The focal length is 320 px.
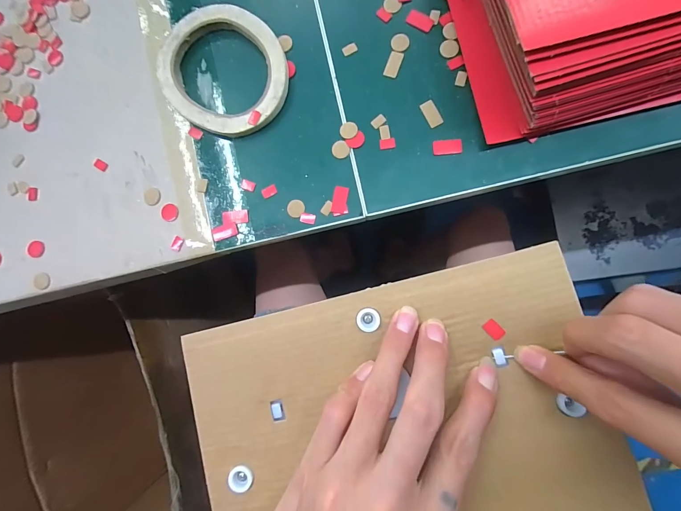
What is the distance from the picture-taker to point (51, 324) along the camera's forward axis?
28.00 inches

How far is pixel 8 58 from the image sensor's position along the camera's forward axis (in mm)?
269

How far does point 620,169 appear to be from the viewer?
2.583 ft

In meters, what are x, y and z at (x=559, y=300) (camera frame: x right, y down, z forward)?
(0.117, 0.024, 0.174)

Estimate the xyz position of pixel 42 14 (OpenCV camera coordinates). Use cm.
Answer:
(-25.9, -20.9, 27.0)

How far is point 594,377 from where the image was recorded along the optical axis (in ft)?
0.468

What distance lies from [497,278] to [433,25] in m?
0.198

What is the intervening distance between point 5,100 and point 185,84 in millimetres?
163

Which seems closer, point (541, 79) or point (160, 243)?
point (541, 79)

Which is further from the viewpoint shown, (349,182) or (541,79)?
(349,182)

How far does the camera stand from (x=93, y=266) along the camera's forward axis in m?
0.252

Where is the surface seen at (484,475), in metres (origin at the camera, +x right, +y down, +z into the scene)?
(0.073, 0.111, 0.165)

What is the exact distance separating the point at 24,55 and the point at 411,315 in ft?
1.257

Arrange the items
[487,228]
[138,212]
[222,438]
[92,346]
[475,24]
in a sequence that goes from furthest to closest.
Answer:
[92,346], [487,228], [138,212], [475,24], [222,438]

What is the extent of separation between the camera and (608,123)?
225mm

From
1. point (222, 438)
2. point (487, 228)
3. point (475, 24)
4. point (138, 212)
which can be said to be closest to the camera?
point (222, 438)

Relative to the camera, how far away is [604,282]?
0.859 meters

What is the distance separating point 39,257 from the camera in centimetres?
25.6

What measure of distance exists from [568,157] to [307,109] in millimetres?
191

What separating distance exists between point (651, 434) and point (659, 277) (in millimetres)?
962

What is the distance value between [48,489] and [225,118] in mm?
921

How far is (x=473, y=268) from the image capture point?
17.8 cm
